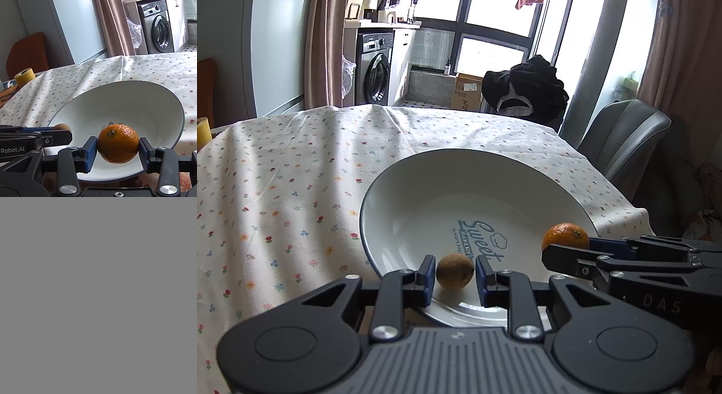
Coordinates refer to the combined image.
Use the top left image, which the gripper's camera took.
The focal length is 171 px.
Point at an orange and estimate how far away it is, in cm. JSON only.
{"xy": [118, 143], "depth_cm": 12.8}
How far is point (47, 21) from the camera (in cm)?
101.5
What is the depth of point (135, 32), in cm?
147.3
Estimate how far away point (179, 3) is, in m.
2.13
